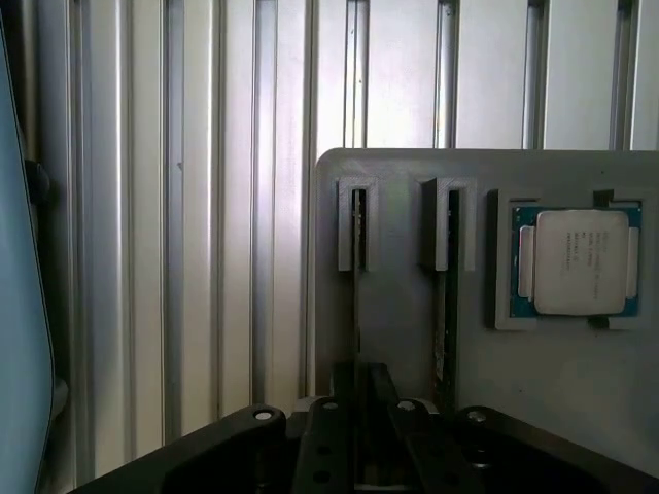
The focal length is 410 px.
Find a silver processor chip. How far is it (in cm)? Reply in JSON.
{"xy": [580, 277], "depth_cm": 16.1}
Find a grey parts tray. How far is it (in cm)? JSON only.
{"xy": [426, 298], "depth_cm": 17.4}
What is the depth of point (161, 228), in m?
0.182
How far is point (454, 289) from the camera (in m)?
0.154
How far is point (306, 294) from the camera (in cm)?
18.4
